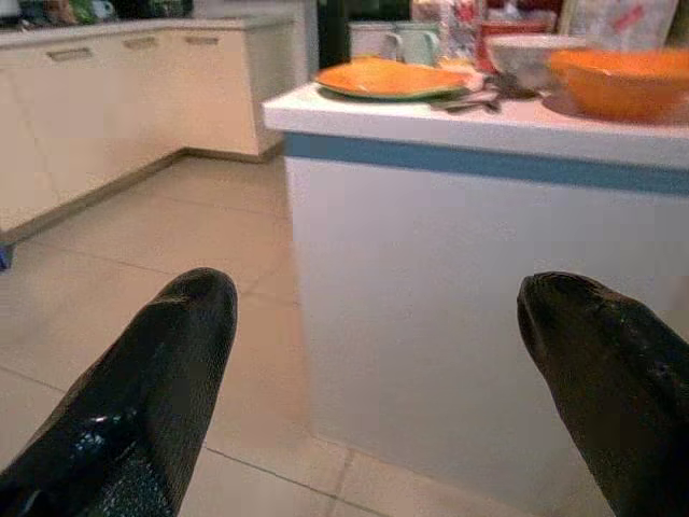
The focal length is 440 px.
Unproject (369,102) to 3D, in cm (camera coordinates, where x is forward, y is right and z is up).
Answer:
(60.0, 3.5, 21.1)

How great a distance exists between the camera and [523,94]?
0.62 metres

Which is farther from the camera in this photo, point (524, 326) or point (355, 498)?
point (355, 498)

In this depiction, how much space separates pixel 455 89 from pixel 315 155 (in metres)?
0.22

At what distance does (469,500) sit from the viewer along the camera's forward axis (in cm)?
91.1

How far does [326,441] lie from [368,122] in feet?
2.56

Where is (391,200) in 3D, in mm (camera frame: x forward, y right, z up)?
(632, 68, 78)

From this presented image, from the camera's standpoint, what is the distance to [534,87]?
0.66 m

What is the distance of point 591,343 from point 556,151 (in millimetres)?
497

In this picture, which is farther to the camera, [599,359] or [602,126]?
[602,126]

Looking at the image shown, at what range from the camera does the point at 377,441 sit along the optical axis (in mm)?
980

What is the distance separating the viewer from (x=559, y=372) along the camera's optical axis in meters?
0.09

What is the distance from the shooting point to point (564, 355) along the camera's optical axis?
8.4cm

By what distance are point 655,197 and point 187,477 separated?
0.59m

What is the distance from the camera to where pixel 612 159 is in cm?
48.8

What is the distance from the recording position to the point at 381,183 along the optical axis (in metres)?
0.62

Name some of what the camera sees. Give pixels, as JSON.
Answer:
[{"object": "plate", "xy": [389, 77]}]
